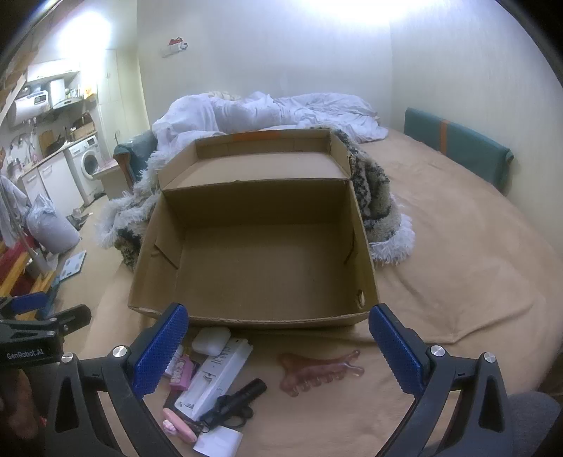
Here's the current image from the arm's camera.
Input: What distance is pixel (154, 165) from the camera at? Roughly is fine.
Output: 358 millimetres.
Input: For this image, determine the depth of pixel (345, 139). Roughly is fine.
Output: 432 millimetres.
Input: Is the camera closer to pixel (415, 296) than to pixel (120, 225)?
Output: Yep.
Input: How do pixel (270, 139) and pixel (230, 305) compare, which is closer to the camera?
Output: Pixel (230, 305).
Input: What is the depth value of pixel (198, 202)? Roughly is fine.
Output: 314 millimetres.
